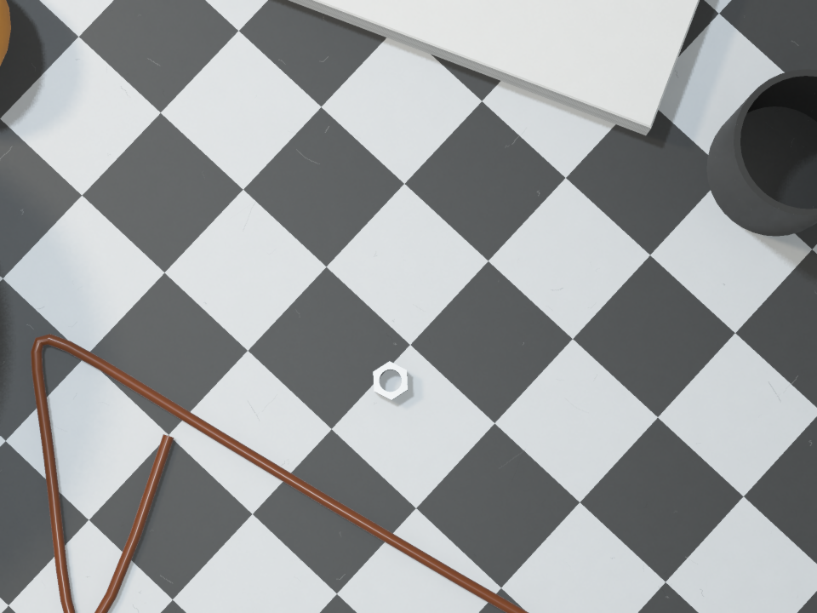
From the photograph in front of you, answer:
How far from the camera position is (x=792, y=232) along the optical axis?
87.3 cm

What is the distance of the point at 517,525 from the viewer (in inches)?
34.25

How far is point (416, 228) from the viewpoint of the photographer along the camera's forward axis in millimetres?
882

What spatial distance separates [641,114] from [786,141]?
7.5cm

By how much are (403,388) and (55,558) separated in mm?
184

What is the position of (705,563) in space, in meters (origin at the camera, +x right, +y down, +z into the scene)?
(0.142, 0.123, 0.868)

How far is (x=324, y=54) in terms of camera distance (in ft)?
2.918

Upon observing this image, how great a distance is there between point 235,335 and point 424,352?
0.092m

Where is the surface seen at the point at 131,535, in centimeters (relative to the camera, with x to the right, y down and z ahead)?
(-13.2, 10.9, 86.5)

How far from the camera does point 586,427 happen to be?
874 millimetres

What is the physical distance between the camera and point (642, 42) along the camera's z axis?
34.14 inches

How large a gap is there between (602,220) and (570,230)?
0.054 feet

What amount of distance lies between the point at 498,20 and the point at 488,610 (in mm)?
281

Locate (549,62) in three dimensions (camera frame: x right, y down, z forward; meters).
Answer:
(0.067, -0.116, 0.867)

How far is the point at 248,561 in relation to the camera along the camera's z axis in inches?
34.22

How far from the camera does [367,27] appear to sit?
0.884 metres

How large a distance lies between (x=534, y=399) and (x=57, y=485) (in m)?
0.232

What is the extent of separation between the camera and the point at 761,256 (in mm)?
880
